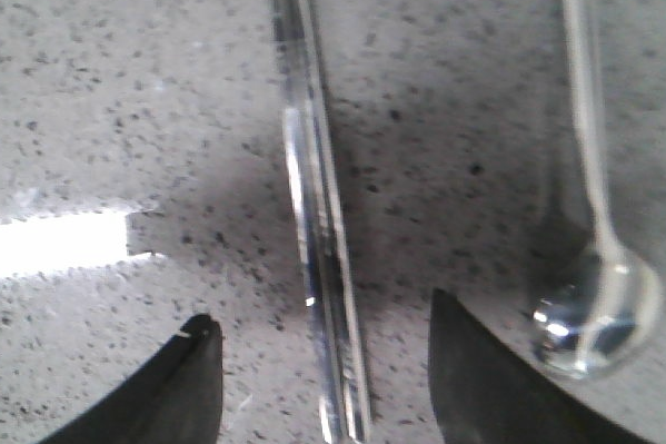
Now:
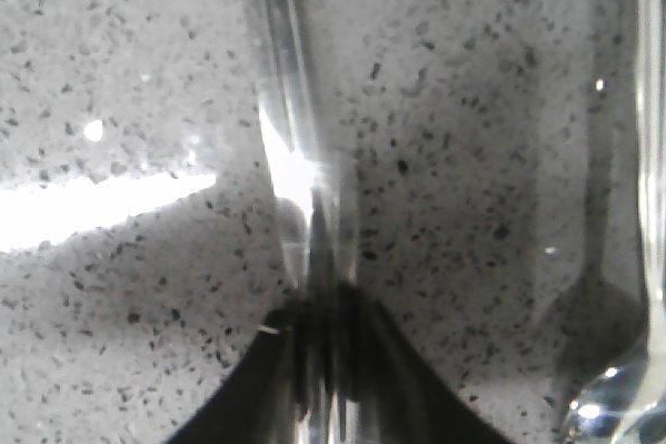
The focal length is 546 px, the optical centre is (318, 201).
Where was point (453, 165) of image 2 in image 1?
[434, 114]
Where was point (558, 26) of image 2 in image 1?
[508, 4]
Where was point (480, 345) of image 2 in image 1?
[465, 265]
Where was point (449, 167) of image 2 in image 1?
[432, 115]
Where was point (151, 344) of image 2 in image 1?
[200, 262]
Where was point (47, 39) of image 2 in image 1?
[125, 18]
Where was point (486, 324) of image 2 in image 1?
[469, 247]
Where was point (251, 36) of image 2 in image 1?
[275, 13]
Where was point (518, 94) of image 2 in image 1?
[481, 56]
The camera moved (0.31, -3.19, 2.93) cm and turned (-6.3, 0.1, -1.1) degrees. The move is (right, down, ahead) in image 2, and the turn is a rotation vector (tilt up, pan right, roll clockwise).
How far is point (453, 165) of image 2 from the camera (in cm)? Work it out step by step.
Same point in image 1: (434, 114)
Lens distortion: small
With the camera's turn undone = (434, 114) rotated by (6.3, -0.1, 1.1) degrees = (438, 53)
Disparity in y = 53 - 165 = -112 px
Pixels from centre = 53 - 201 = -148 px
Depth = (focal length * move down - pixels from centre * move ahead) / disparity = (546 * (-3.19) - (-148) * 2.93) / (-112) = (-1741.74 - (-433.64)) / (-112) = -1308.1 / (-112) = 11.7 cm
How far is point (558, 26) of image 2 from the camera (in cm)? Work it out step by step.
Same point in image 1: (508, 4)
Lens distortion: small
With the camera's turn undone = (508, 4) rotated by (6.3, -0.1, 1.1) degrees = (520, -63)
Disparity in y = -63 - 26 = -89 px
Pixels from centre = -63 - 201 = -264 px
Depth = (focal length * move down - pixels from centre * move ahead) / disparity = (546 * (-3.19) - (-264) * 2.93) / (-89) = (-1741.74 - (-773.52)) / (-89) = -968.22 / (-89) = 10.9 cm
